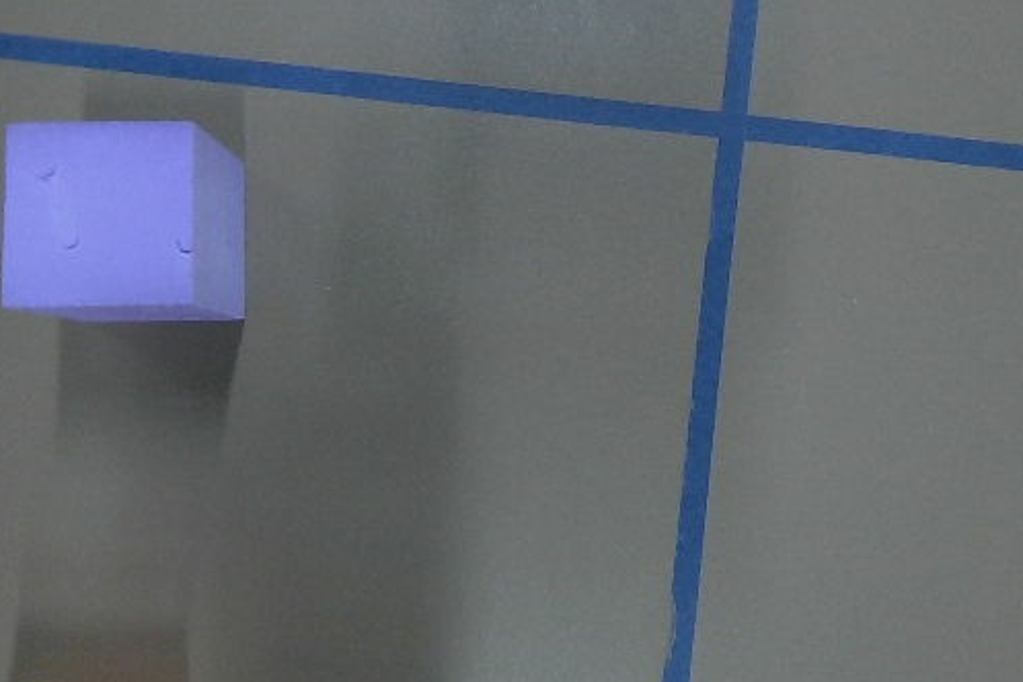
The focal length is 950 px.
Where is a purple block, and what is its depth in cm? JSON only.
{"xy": [126, 212], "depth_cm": 30.5}
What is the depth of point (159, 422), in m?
0.361
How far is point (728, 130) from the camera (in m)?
0.370
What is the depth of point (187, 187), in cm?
30.6
